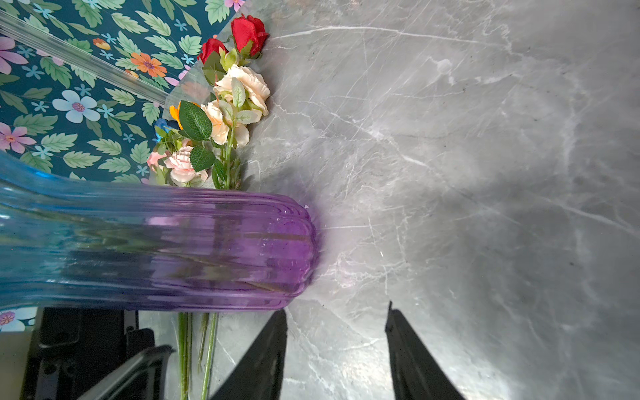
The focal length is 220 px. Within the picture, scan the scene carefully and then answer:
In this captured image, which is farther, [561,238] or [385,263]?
[385,263]

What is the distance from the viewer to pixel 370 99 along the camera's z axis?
224mm

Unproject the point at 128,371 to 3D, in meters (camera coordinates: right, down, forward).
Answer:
(-0.118, 0.095, 0.128)

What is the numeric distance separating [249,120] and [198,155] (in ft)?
0.267

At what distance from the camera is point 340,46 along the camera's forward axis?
268 mm

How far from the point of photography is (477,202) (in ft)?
0.493

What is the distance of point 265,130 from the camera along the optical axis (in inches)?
13.08

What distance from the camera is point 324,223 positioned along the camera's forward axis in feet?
0.740

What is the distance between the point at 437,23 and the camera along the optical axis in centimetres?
19.7

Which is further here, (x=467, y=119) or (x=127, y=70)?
(x=127, y=70)

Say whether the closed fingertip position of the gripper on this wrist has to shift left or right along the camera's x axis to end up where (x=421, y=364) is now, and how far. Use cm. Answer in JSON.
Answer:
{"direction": "right", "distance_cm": 2.6}

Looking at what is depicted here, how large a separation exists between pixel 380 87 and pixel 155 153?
1.790 ft

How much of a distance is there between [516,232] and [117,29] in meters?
0.920

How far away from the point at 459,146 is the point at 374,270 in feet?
0.362

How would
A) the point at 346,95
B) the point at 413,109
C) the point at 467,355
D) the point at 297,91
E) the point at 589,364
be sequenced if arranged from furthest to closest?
the point at 297,91, the point at 346,95, the point at 413,109, the point at 467,355, the point at 589,364

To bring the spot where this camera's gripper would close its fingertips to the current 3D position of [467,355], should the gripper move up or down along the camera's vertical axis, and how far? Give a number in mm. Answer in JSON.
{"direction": "down", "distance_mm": 42}

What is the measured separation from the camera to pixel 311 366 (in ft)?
0.657

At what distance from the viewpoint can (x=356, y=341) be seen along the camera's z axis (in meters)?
0.181

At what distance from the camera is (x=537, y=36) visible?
149 mm

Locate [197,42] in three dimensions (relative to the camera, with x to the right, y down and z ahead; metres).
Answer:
(-0.380, -0.394, 0.620)

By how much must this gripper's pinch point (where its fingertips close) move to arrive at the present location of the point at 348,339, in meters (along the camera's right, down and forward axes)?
(0.013, 0.062, 0.090)

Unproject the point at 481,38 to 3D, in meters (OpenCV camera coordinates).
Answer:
(0.112, -0.112, 0.171)

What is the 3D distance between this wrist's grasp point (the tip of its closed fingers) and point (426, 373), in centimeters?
4.2

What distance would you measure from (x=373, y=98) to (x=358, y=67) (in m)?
0.048

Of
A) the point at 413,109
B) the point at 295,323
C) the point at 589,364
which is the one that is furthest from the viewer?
the point at 295,323

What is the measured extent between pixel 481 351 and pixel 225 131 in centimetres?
35.1

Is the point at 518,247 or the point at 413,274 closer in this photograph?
the point at 518,247
